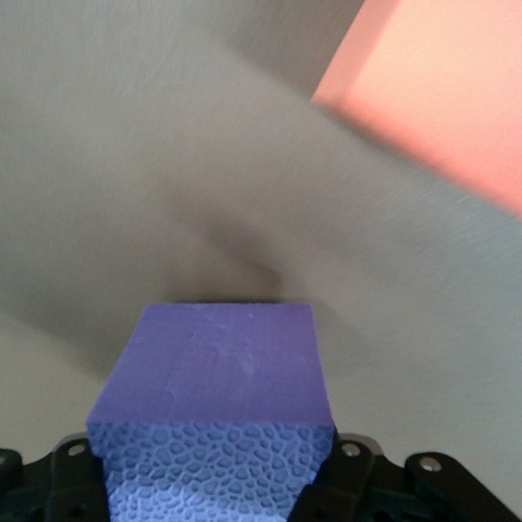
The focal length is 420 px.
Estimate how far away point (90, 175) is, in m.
0.154
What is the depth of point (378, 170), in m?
0.150
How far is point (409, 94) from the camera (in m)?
0.085
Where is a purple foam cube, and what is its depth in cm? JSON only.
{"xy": [211, 424], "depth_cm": 9.9}
